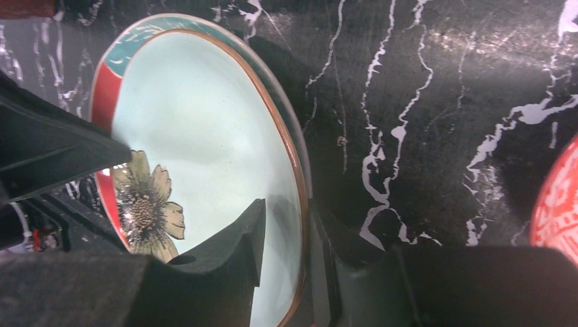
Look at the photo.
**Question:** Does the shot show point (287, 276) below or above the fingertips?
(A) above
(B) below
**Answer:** B

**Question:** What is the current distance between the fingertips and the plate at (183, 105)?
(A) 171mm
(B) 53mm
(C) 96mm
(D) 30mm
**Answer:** C

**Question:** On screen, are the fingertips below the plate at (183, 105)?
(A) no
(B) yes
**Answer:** B

